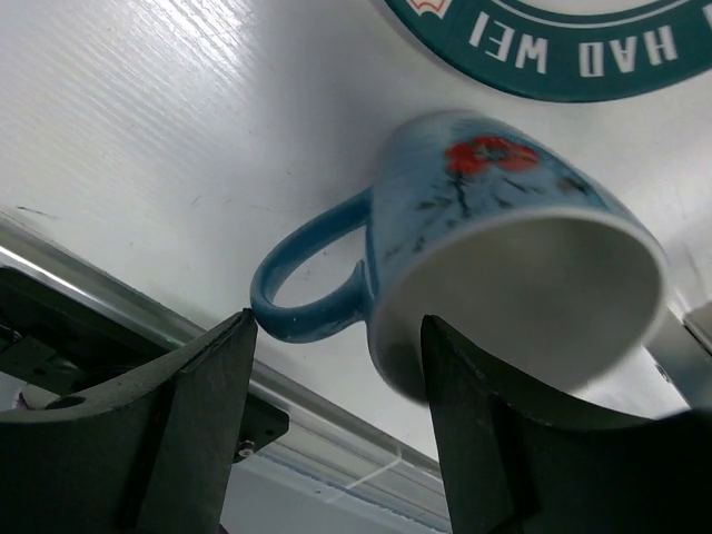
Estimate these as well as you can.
L/R of the mug at column 453, row 211 w.r.t. gripper: right
